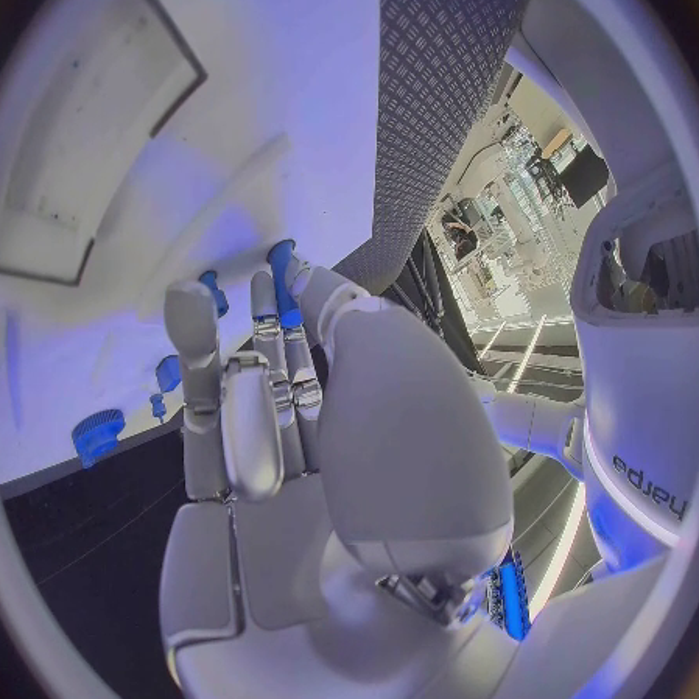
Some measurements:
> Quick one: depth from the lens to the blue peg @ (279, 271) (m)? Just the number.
0.122
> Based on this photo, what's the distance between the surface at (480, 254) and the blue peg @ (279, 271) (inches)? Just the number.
145.7
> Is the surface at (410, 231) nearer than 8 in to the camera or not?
no
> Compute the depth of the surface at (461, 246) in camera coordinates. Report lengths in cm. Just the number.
286.5
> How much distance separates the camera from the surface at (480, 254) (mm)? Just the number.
2885
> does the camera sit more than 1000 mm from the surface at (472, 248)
yes
